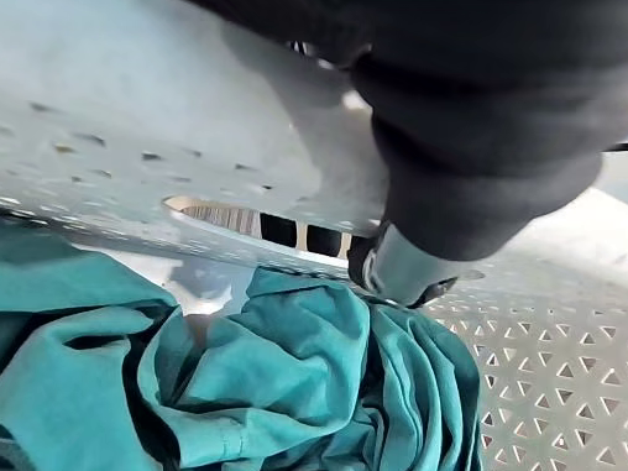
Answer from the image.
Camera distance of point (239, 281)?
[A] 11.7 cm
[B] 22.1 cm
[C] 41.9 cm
[B] 22.1 cm
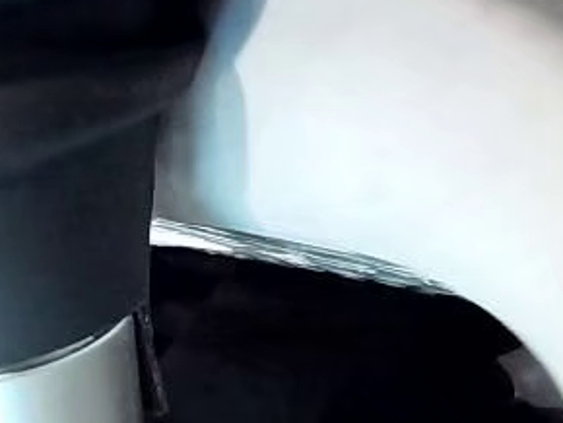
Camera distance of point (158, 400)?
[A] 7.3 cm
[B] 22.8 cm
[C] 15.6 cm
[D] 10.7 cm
[A] 7.3 cm
